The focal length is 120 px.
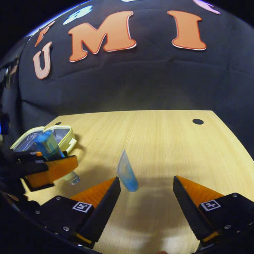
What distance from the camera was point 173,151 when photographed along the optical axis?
333 mm

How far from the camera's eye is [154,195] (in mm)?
216

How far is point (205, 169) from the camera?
237mm

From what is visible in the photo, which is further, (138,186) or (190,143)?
(190,143)

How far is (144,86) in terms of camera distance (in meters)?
0.534

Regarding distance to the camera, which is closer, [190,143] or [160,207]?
[160,207]

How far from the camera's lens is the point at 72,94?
65.0 centimetres

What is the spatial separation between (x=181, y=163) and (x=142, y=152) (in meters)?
0.130

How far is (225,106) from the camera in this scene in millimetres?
460

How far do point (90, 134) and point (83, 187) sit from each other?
0.975 feet

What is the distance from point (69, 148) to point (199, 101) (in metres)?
0.670

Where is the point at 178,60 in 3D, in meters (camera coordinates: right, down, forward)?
(0.219, -0.351, 0.395)

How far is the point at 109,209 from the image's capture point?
8.9 centimetres

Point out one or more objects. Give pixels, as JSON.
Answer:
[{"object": "bottle", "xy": [50, 146]}, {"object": "suitcase", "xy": [63, 136]}]

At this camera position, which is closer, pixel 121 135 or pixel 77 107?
pixel 121 135

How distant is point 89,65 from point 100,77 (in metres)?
0.101

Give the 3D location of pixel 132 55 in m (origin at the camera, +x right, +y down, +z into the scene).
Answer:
(0.012, -0.375, 0.428)

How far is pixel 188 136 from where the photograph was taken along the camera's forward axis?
14.94 inches
